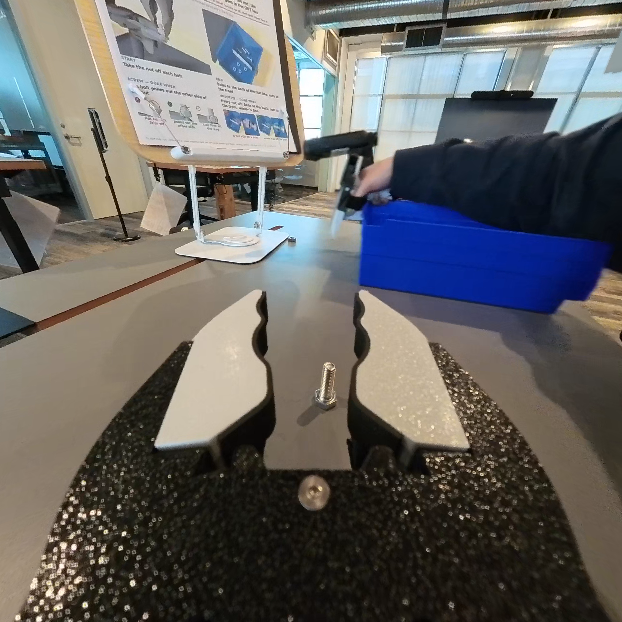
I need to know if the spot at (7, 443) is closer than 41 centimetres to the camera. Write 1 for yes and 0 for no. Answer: 1
